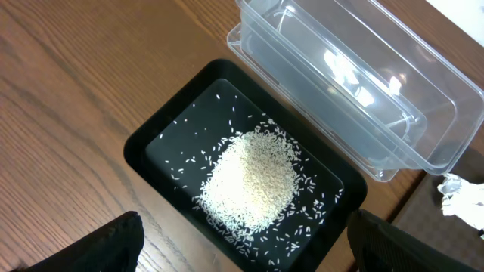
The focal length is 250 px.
Compute the distance between the fingertips and the white tissue. I need it in centimeters. Round it. Just the number. -> 40
How far is the black tray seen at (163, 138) displaced sideways from the gripper fingers in centimeters? Round it. Just the number. Use signs: + is right. -> -11
How far must the jaws travel forward to reach the level of the black tray in centimeters? Round it. Just the number. -> 23
